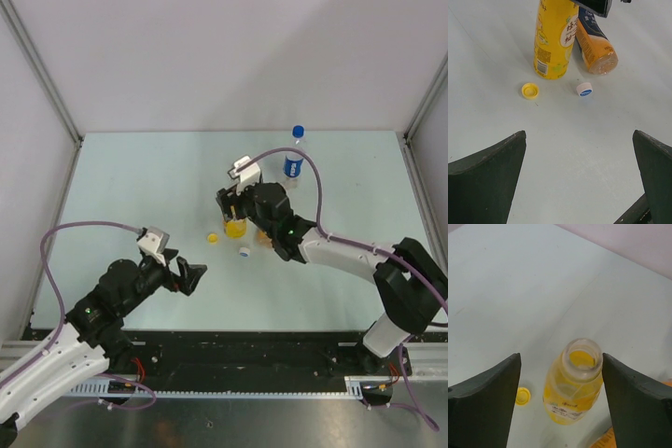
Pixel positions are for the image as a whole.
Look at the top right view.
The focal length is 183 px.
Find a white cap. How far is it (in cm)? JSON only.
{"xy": [584, 89], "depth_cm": 34.5}
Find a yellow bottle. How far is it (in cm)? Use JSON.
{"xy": [553, 40], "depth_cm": 27.6}
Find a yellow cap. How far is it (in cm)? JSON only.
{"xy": [529, 90], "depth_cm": 34.0}
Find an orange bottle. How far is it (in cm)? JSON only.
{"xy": [595, 46], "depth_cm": 36.2}
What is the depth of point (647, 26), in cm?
52.8
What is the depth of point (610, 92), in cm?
39.0
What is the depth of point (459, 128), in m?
0.282
